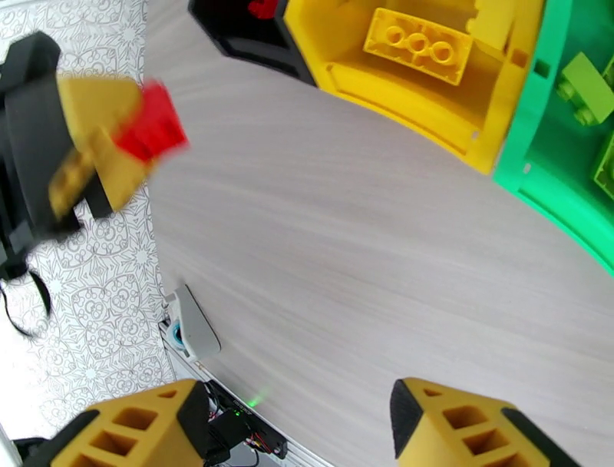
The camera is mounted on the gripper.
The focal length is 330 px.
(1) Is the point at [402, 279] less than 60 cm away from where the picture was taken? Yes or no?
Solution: yes
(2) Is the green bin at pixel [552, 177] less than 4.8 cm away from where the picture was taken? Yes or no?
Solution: no
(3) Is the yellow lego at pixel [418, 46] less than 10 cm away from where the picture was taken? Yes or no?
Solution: no
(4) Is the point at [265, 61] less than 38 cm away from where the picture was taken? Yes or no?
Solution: yes
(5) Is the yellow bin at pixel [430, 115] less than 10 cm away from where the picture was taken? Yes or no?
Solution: no
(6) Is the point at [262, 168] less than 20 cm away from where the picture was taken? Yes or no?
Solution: no
